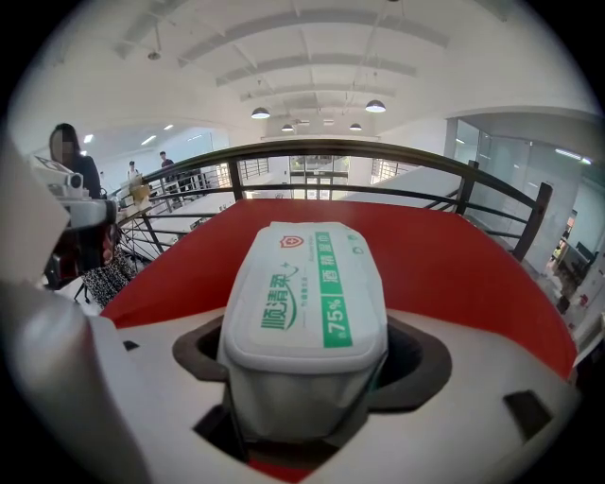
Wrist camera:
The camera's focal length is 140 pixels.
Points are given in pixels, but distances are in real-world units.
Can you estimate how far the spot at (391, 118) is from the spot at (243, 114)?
6070 millimetres
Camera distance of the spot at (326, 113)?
5494 millimetres
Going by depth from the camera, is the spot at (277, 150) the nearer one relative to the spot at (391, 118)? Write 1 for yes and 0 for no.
1
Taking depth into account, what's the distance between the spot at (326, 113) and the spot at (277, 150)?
7398 millimetres
